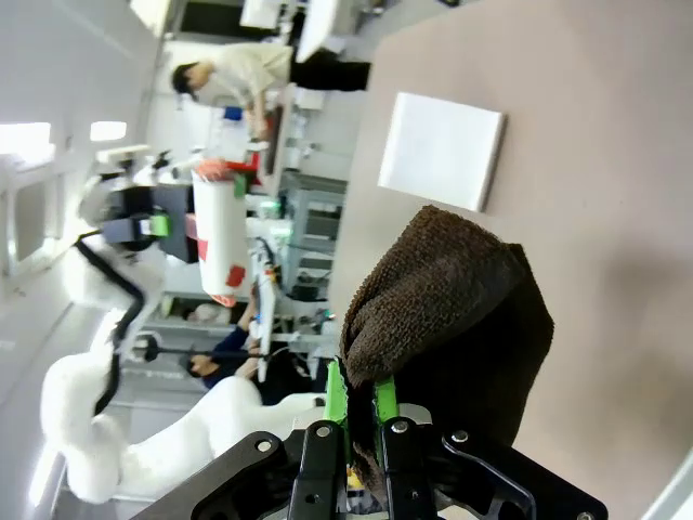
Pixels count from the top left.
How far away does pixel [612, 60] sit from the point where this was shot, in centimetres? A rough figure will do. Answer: 23 cm
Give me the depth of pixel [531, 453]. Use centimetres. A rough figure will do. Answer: 29 cm
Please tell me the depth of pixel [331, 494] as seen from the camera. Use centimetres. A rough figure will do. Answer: 8 cm
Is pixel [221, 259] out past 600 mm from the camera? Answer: no
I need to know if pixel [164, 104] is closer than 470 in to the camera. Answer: yes
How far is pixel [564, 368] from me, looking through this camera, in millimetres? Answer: 274 mm
